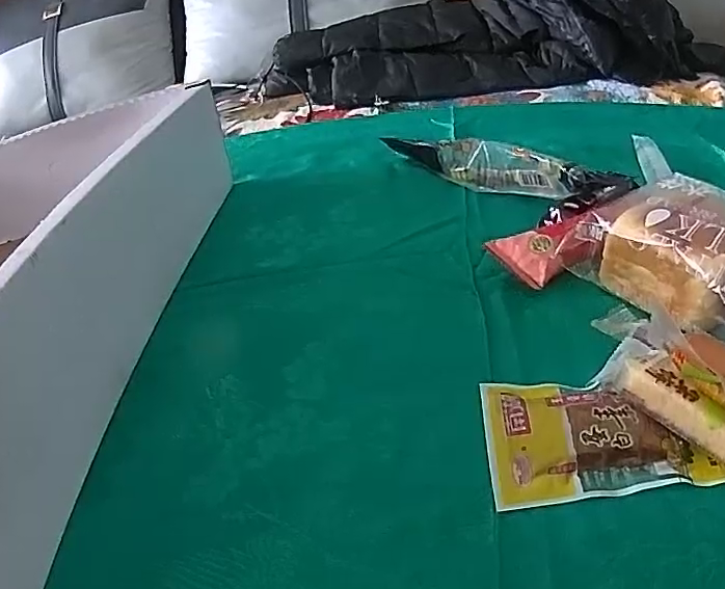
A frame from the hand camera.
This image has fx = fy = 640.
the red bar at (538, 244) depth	35.2 cm
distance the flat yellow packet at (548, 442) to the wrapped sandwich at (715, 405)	7.0 cm
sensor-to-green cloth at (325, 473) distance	25.6 cm
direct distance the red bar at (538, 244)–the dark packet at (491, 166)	13.1 cm
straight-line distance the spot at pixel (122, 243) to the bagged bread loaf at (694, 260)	29.9 cm
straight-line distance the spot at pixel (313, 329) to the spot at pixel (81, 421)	13.2 cm
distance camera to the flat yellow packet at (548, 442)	24.5 cm
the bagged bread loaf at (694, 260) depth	27.5 cm
